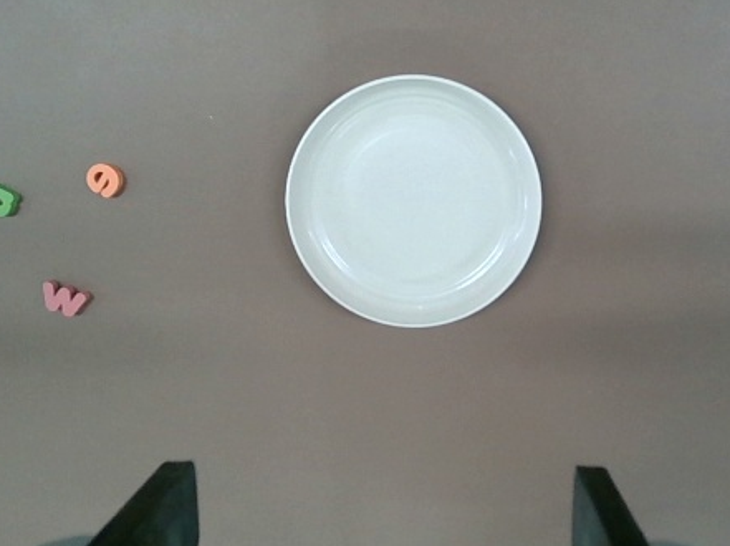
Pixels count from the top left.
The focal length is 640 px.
I want to point straight at the beige plate at (414, 202). In my camera view, up or down?
Up

From the tips of the fingers, how far forward along the approach axis is the beige plate at (414, 202)? Use metres.
Approximately 0.362 m

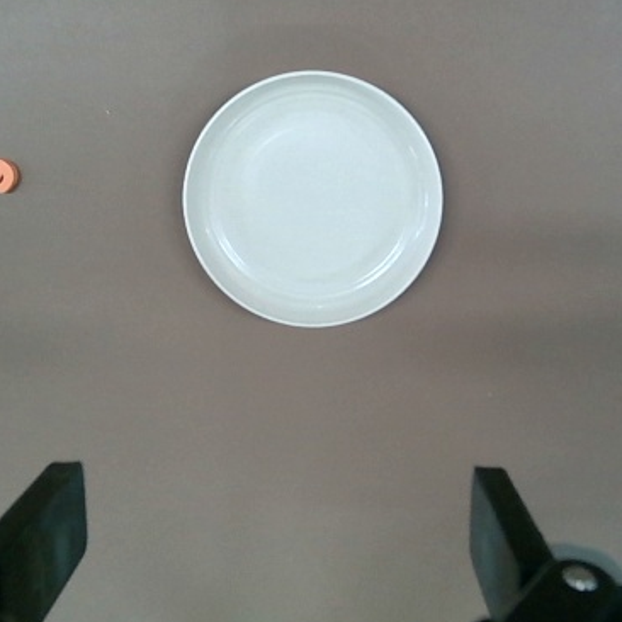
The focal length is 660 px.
I want to point straight at the beige plate at (315, 197). In my camera view, up or down?
Up

From the tips of the fingers, how far forward along the approach axis is the beige plate at (315, 197)? Use metres.
Approximately 0.368 m

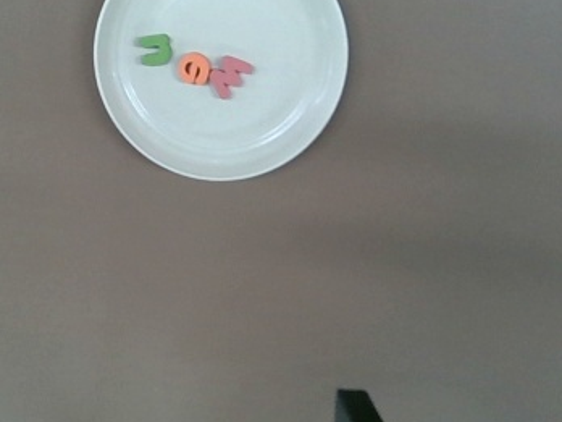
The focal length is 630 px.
I want to point straight at the beige plate at (228, 139). In my camera view, up or down?
Up

From the tips of the fingers, how far forward along the approach axis is the beige plate at (228, 139)? Use metres.
Approximately 0.374 m

